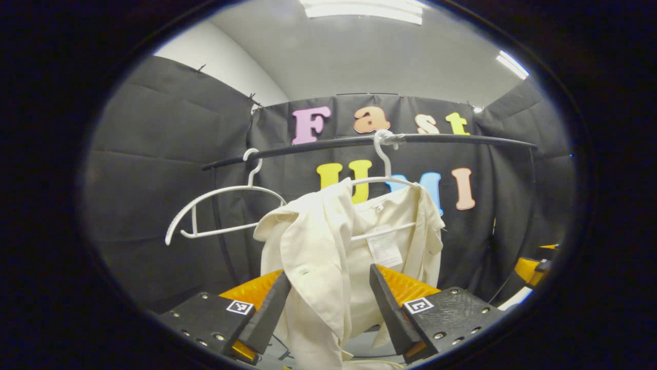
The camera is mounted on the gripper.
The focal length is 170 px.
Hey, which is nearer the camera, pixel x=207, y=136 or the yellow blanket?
not in frame
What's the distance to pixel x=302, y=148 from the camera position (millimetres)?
337 millimeters
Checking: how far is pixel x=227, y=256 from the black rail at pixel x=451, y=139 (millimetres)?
723 millimeters
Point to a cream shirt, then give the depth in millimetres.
x=354, y=246, 288 millimeters
